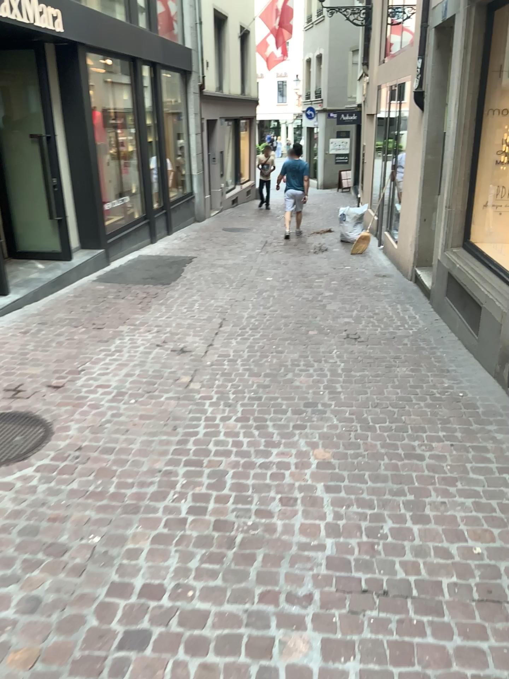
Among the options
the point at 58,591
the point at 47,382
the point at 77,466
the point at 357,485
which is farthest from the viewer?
the point at 47,382

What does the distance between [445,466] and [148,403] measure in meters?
1.89

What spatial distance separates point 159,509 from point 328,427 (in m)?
1.17

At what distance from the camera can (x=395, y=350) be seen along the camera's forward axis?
4.53m

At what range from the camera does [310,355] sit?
4512 mm

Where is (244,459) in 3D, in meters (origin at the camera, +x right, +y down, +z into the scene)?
(-0.05, 0.67, 3.02)

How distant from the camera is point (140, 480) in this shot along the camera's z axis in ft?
9.30

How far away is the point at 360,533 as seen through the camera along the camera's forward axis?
2.39 m

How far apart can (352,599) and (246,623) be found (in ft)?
1.29

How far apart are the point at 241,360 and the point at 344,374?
84 cm

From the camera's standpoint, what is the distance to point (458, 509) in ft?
8.28

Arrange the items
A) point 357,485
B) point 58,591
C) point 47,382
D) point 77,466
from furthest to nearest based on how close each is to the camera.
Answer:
point 47,382 → point 77,466 → point 357,485 → point 58,591

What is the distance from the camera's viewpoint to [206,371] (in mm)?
4266

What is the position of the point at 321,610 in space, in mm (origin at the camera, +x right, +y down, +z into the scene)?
(237, 977, 1996)

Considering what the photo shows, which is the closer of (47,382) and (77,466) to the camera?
(77,466)

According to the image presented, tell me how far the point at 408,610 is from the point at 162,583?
0.90 metres

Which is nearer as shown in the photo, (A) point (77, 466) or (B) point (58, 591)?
(B) point (58, 591)

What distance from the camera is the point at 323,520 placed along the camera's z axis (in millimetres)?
2484

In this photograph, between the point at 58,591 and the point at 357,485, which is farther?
the point at 357,485

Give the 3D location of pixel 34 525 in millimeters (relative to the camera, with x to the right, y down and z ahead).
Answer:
(-960, 846, 2488)

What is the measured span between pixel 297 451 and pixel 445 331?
2386 mm

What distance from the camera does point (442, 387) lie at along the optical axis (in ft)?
12.4

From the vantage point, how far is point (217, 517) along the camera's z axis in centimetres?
252
